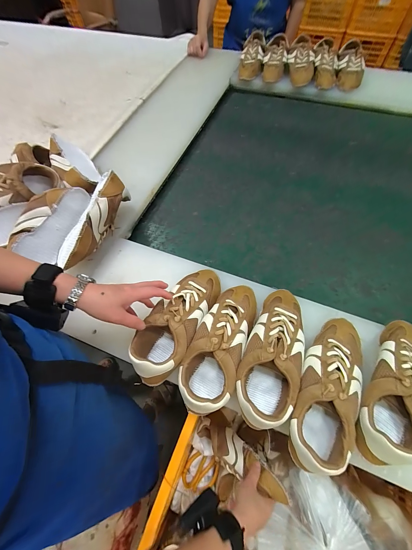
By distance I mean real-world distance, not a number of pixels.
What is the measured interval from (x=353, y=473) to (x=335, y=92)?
1197 millimetres

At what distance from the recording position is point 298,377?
36.1 centimetres

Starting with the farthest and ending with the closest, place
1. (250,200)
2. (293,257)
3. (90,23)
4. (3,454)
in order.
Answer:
1. (90,23)
2. (250,200)
3. (293,257)
4. (3,454)

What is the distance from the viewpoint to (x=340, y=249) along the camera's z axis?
59.8 cm

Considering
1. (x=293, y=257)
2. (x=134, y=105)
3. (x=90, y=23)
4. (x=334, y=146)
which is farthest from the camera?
(x=90, y=23)

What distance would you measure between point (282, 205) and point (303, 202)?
58mm

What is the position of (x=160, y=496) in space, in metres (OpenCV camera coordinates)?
(-0.081, 0.395, 0.416)

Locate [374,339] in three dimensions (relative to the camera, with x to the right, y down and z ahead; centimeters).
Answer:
(31.5, 12.0, 43.6)

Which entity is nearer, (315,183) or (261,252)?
(261,252)

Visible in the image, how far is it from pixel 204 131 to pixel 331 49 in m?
0.595

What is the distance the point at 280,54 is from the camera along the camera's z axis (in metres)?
0.918

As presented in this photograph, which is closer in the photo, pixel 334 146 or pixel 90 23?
pixel 334 146

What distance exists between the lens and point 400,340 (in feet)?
1.280

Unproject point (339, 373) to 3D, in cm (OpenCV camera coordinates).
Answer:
(20.4, 15.1, 35.8)

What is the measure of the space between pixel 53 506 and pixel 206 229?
0.569 meters

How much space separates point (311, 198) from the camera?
666 mm

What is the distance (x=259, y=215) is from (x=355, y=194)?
0.970 feet

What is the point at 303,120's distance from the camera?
0.872 m

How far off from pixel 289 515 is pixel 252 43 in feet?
4.881

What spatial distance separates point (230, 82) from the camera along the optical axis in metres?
0.992

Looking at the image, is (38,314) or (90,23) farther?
(90,23)

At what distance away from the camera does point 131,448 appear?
1.515ft

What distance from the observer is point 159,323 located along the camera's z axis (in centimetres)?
40.4
